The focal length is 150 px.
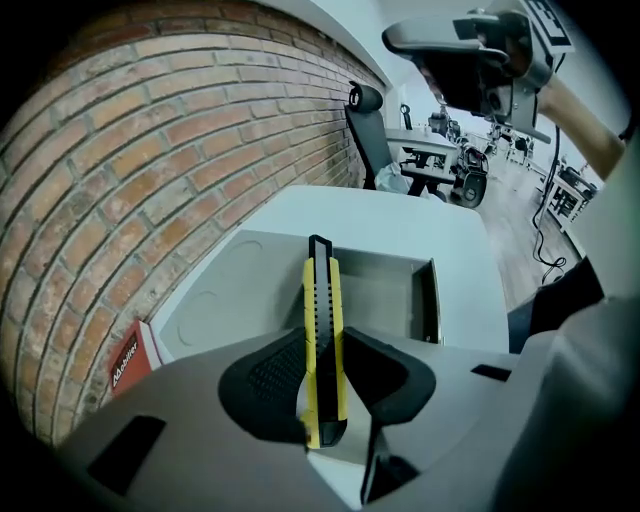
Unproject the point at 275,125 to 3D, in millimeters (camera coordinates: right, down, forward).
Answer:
(-143, -412, 378)

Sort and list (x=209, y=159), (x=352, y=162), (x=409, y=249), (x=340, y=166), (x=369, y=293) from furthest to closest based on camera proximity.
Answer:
(x=352, y=162) > (x=340, y=166) > (x=209, y=159) > (x=409, y=249) > (x=369, y=293)

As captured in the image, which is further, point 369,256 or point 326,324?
point 369,256

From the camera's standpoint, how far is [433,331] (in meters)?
0.13

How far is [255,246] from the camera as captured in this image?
23.2cm

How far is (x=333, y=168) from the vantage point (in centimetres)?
77.3

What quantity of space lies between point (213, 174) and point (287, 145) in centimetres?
28.9

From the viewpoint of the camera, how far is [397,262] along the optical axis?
19.7 cm

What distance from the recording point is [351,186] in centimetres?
107.0

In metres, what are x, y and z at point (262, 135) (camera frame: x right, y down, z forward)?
(-0.171, -0.353, 0.356)

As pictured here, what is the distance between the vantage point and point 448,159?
80.3cm

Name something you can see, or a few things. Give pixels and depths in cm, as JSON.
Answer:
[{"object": "box", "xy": [394, 294], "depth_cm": 19.1}]

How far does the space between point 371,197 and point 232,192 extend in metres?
0.36

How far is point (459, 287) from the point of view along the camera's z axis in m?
0.17

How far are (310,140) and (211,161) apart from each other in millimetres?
435

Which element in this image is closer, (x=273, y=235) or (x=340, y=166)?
(x=273, y=235)

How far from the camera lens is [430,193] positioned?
804 millimetres

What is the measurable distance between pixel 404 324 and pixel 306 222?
0.27 meters
